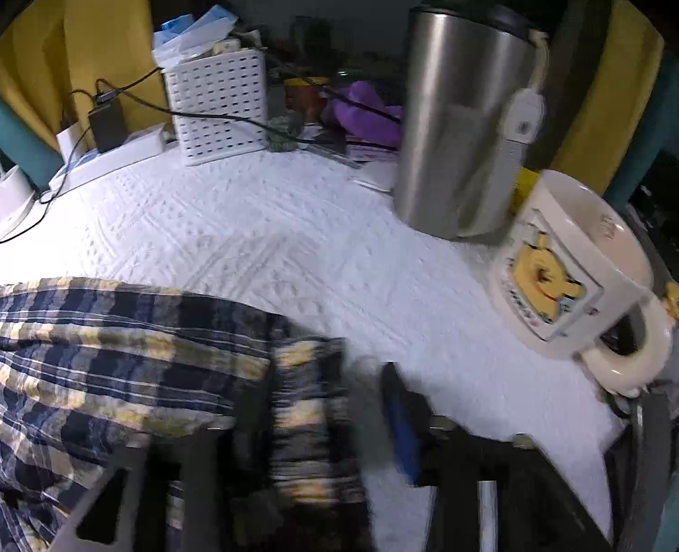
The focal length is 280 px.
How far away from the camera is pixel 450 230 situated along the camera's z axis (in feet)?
0.611

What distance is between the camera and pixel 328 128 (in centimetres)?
28.9

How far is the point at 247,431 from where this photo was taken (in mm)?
69

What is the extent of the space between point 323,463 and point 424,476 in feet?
0.156

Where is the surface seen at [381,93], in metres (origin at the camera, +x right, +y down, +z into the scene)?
(0.041, -0.177, 0.229)

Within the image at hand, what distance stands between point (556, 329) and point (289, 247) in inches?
6.69

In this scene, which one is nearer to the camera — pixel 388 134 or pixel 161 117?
pixel 388 134

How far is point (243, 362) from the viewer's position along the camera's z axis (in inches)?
4.84

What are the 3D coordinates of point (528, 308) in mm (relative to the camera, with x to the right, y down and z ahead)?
(107, 16, 133)

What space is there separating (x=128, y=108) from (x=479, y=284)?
17.45 inches

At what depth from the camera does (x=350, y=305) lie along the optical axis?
15.4 centimetres

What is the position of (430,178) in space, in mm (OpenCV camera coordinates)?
(58, -63, 166)

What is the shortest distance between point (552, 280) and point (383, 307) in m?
0.095

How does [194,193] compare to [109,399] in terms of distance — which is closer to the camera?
[109,399]

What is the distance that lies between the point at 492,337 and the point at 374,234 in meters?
0.103

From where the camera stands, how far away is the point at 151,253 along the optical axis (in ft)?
0.560

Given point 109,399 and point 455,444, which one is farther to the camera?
point 109,399

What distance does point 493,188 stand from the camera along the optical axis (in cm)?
13.7

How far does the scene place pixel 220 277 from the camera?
0.160 m

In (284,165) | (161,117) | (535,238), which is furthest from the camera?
(161,117)

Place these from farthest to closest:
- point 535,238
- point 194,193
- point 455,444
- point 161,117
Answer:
1. point 161,117
2. point 194,193
3. point 535,238
4. point 455,444

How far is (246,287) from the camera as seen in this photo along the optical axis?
0.157 metres
